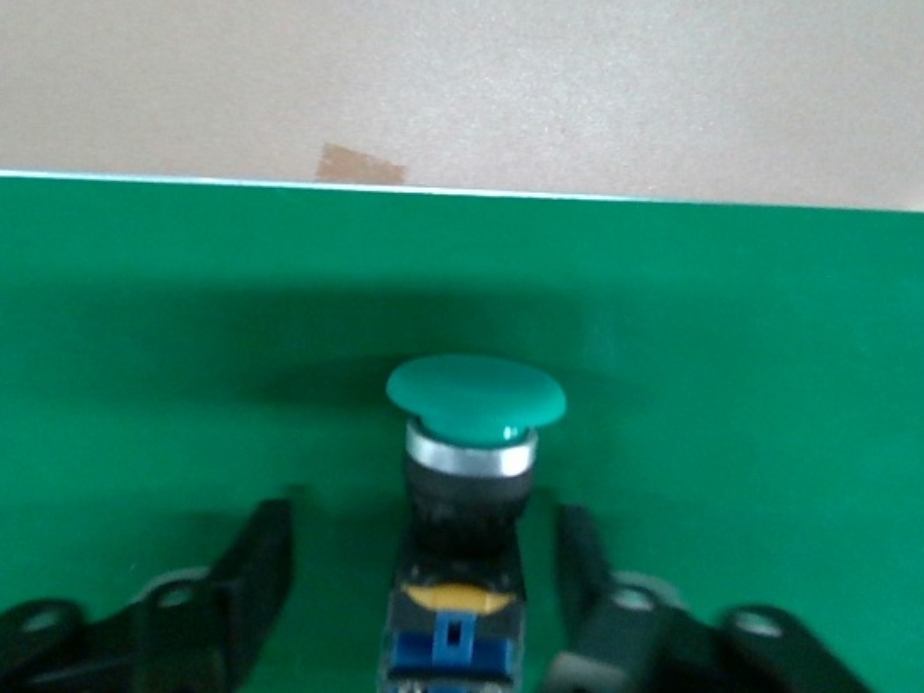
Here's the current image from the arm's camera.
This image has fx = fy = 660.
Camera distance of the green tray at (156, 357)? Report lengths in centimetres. 15.5 cm.
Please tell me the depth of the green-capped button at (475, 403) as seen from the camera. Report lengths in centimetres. 13.4 cm.
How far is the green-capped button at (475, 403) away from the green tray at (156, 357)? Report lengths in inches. 3.1 in.
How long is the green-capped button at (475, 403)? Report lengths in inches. 1.4 in.
